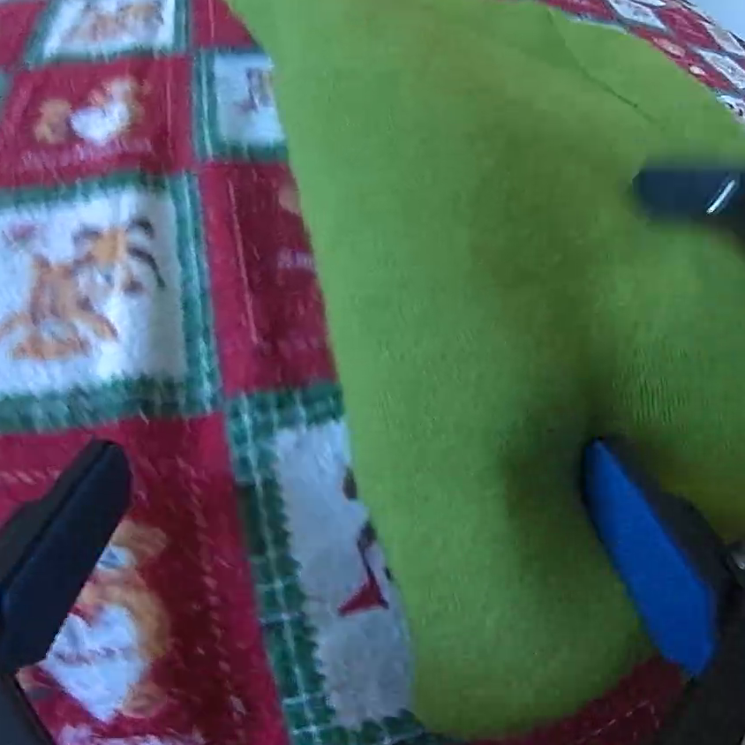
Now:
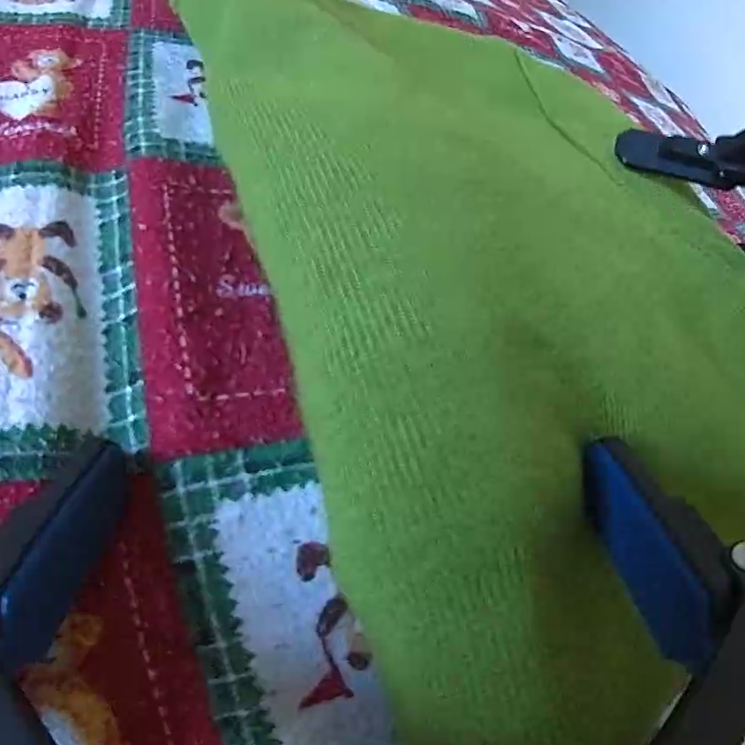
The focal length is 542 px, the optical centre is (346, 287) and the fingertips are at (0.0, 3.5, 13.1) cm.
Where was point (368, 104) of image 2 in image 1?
[416, 88]
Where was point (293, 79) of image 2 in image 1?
[344, 73]
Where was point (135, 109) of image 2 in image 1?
[201, 121]
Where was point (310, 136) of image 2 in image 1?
[360, 122]
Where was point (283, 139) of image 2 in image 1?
[335, 127]
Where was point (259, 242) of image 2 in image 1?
[311, 224]
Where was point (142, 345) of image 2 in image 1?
[214, 309]
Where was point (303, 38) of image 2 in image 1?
[353, 34]
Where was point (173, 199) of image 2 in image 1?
[238, 194]
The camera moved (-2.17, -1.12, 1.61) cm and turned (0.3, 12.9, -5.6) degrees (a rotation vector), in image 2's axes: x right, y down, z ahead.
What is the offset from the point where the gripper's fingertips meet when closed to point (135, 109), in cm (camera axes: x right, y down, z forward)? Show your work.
Match in image 1: (201, 121)
Lens distortion: too large to triangulate
Depth by eye ≈ 16.9 cm
Right of the camera ≈ -7.3 cm
Down from the camera ≈ -6.1 cm
From the fingertips = (right, down, depth) − fingertips = (-7.3, -6.1, 16.9) − (0.0, 3.5, 13.1) = (-7.3, -9.6, 3.8) cm
Between the fingers? no
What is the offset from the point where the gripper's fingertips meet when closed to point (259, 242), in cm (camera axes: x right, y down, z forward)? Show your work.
Match in image 1: (311, 224)
Lens distortion: small
Corrected for the turn = (311, 224) rotated by (-0.3, -12.9, 5.6) degrees = (191, 215)
Parallax in x = 191 − 259 = -68 px
Pixels from centre = 191 − 346 = -155 px
Depth = (focal length × move right − pixels from centre × move ahead) ÷ parallax = (542 × (-2.17) − (-155) × 1.61) ÷ (-68) = (-1176.14 − (-249.55)) ÷ (-68) = -926.59 ÷ (-68) = 13.6 cm
Right of the camera = (x − centre x) × depth ÷ focal length = (259 − 346) × 13.6 ÷ 542 = -2.2 cm
Down from the camera = (y − centre y) × depth ÷ focal length = (242 − 287) × 13.6 ÷ 542 = -1.1 cm
From the fingertips = (right, down, depth) − fingertips = (-2.2, -1.1, 13.6) − (0.0, 3.5, 13.1) = (-2.2, -4.6, 0.5) cm
Between the fingers? no
